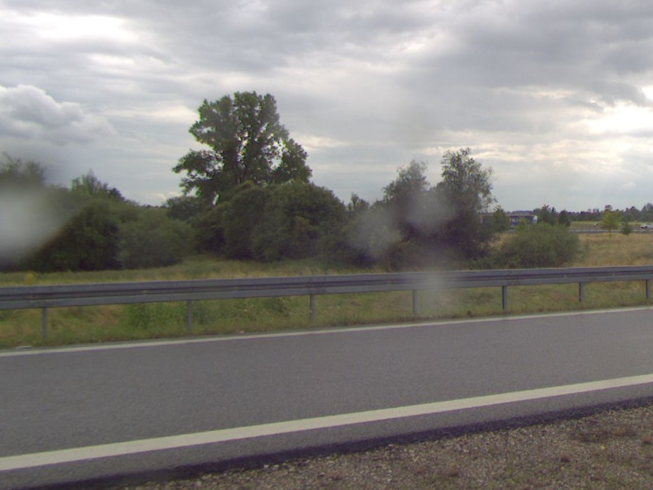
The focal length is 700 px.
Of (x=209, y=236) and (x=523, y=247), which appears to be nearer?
(x=523, y=247)

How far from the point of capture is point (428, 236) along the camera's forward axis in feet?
188

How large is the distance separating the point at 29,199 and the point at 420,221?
34.3m

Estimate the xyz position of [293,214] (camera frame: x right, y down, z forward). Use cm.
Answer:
(-300, -281, 6904)

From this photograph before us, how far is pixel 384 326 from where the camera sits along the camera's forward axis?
1216 cm

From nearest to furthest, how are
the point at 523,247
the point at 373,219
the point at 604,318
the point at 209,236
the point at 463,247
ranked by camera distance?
the point at 604,318, the point at 523,247, the point at 463,247, the point at 373,219, the point at 209,236

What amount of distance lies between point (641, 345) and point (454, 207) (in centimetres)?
5182

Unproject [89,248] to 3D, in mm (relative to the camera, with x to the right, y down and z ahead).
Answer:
(-19981, 212, 65038)

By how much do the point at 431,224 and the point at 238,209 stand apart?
28266mm

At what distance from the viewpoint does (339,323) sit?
445 inches

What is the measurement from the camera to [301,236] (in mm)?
69396

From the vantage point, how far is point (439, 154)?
60.1m

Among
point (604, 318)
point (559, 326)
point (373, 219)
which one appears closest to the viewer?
point (559, 326)

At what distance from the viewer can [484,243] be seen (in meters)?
59.3

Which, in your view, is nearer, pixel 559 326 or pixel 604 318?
pixel 559 326

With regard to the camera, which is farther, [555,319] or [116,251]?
[116,251]

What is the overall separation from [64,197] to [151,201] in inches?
368

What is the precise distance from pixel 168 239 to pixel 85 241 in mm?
6726

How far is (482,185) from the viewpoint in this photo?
5739cm

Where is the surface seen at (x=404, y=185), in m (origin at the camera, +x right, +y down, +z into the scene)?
(6.86, -5.02, 60.56)

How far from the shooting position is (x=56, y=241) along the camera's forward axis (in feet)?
216

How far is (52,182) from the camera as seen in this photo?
68.0 meters

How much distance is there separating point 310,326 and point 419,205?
158 feet
